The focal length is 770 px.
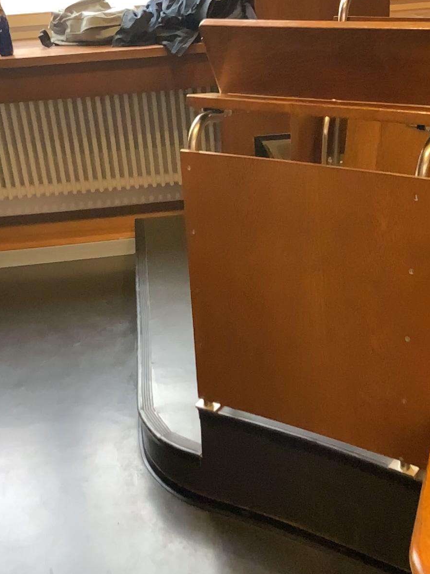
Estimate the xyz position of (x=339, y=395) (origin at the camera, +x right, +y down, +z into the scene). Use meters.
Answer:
(0.28, 0.24, 1.71)

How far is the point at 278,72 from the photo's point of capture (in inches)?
64.7

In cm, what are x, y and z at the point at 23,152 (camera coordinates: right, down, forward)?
(-95, -67, 390)

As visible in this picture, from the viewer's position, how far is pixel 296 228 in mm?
1606

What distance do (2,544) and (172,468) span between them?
49 centimetres

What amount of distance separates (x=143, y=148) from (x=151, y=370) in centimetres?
179

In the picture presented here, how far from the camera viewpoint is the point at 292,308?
1687 mm

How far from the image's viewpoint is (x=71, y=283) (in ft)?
11.7

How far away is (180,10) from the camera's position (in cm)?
349

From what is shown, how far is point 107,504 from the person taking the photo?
7.11 ft

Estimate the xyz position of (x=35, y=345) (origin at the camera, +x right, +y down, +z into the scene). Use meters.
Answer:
(-0.70, 0.23, 3.05)

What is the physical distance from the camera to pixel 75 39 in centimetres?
368

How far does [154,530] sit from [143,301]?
1045 millimetres

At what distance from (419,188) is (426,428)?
520 mm

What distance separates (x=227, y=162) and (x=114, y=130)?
2379 millimetres

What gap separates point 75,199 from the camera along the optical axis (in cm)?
405

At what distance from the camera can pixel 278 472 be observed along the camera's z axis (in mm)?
1918
